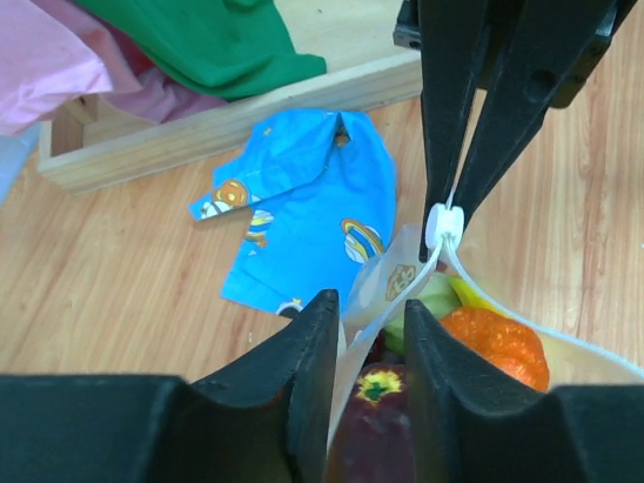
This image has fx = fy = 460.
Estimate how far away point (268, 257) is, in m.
0.449
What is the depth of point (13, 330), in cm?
46.2
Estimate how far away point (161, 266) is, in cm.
46.8
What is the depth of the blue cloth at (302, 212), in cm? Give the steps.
Actual size ~ 20.1 cm
Edge pixels: (192, 212), (394, 212)
Size in pixels = 394 - 192 = 202 px
Distance = focal length * actual size / size in pixels = 460 * 20.1 / 202 = 45.8 cm
